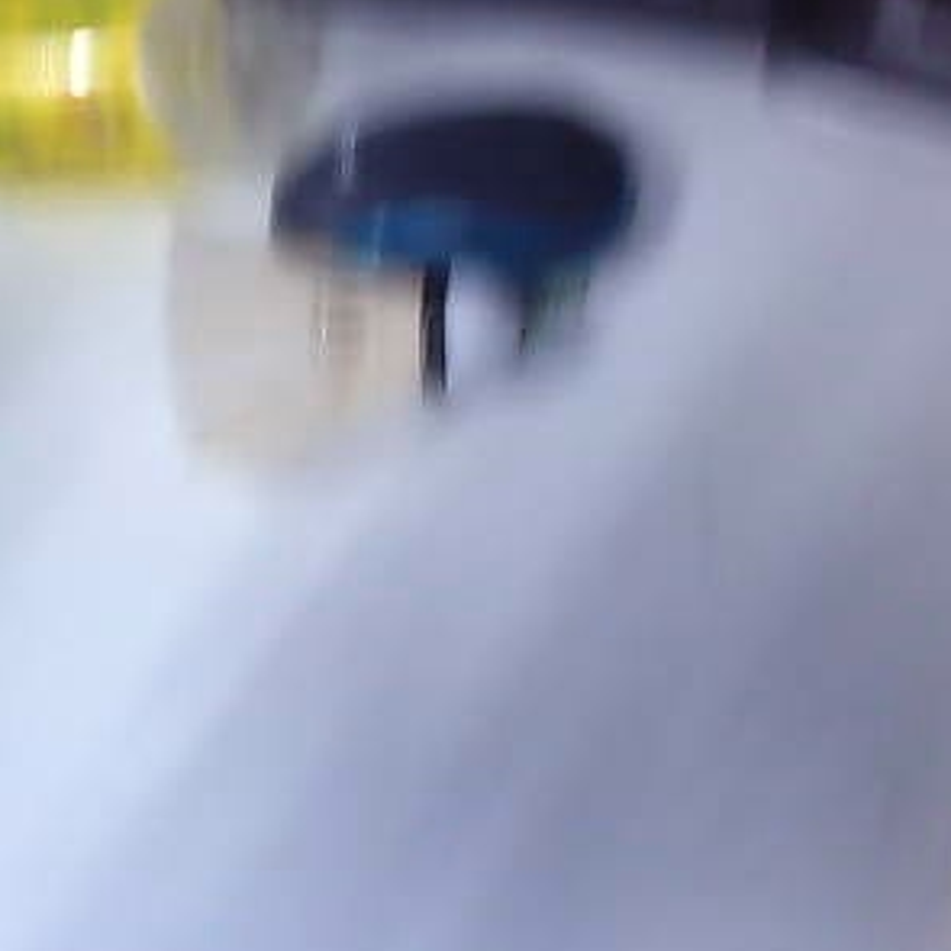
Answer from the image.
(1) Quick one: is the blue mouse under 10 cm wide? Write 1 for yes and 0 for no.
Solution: 1
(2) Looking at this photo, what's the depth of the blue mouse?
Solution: 35.8 cm.
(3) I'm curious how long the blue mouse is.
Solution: 8.3 cm.
